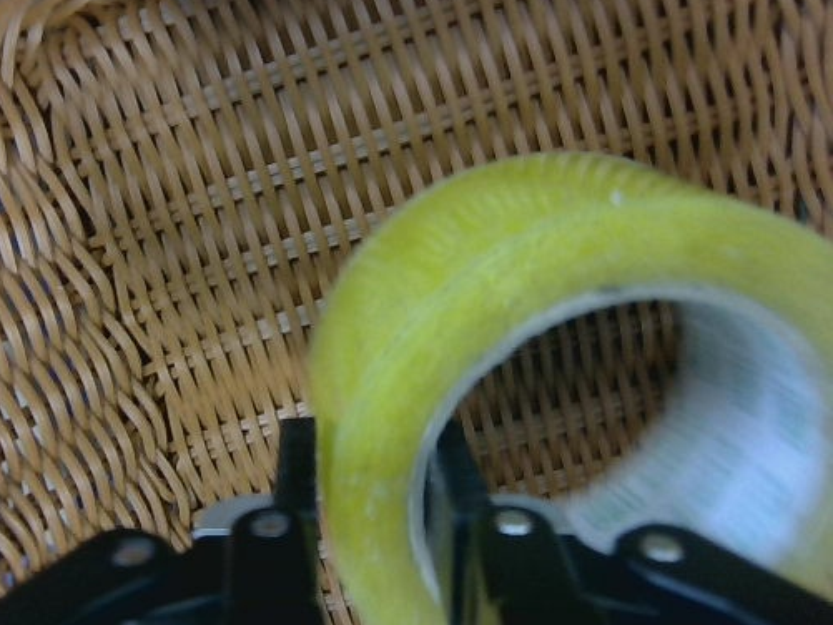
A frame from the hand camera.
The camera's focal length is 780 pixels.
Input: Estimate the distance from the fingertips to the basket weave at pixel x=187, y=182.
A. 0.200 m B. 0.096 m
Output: B.
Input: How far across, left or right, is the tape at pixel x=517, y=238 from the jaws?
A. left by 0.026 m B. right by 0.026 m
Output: B.
